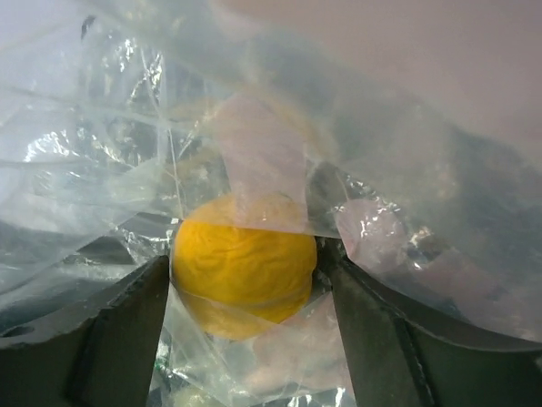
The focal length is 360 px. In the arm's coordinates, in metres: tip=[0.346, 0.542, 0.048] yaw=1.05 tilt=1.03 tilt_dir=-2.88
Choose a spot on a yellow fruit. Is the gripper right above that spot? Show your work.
Yellow fruit: pixel (242, 279)
Spot straight below the gripper: (250, 265)
Error right in the image: about 0.019 m, ignoring height (the point only appears left of the landing spot because of the viewpoint)
Error up in the image: about 0.004 m
Image right, in the arm's axes = (cos(yaw), sin(yaw)) = (cos(1.05), sin(1.05)) = (0.498, 0.867)
Image up, in the arm's axes = (-sin(yaw), cos(yaw)) = (-0.867, 0.498)
Move = error right * image right + error up * image up = 0.019 * (0.498, 0.867) + 0.004 * (-0.867, 0.498) = (0.006, 0.018) m
Target = tip + move = (0.346, 0.542) + (0.006, 0.018) = (0.352, 0.560) m
Length of the move = sqrt(0.006^2 + 0.018^2) = 0.019 m
Lined up (within 0.02 m)? 0.019 < 0.02, so yes
